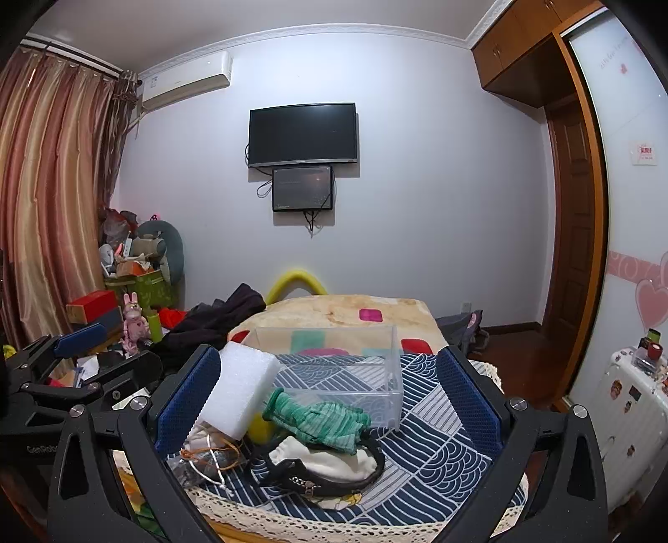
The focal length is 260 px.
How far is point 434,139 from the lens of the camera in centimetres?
152.1

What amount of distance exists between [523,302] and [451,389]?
235.7cm

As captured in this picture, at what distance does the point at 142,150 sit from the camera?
5.250ft

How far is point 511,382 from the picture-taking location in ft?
4.067

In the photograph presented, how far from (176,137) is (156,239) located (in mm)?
834

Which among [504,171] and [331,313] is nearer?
[331,313]

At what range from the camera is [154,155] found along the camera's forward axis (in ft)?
5.288

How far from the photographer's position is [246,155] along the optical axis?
1.608m

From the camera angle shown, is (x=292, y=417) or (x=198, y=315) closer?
(x=292, y=417)

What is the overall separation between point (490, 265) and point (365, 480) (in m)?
1.960

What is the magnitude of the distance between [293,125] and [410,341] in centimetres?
148.7

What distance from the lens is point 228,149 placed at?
5.250ft

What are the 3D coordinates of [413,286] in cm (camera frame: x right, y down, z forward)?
(61.7, 6.3, 177.3)

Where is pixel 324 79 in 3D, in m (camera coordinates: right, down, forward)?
(-0.016, -1.415, 1.454)

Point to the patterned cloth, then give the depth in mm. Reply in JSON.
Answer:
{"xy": [439, 435], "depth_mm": 265}

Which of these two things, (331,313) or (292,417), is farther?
(331,313)

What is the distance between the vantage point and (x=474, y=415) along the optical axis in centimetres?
7.5

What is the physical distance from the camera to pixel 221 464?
232 millimetres
